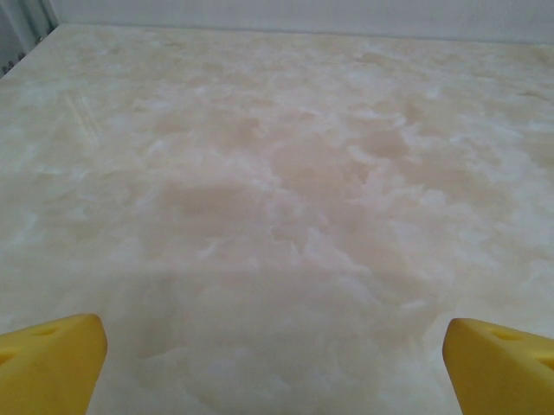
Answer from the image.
**Order the surface at (64, 375) and the surface at (61, 268) by distance to the camera: which is closest?**
The surface at (64, 375).

**what depth is the surface at (408, 309) at**
180 mm.

**How far is the surface at (327, 53) from where the picture was taken?**
369 mm.

**Camera distance of the surface at (537, 380)?**
63 mm.

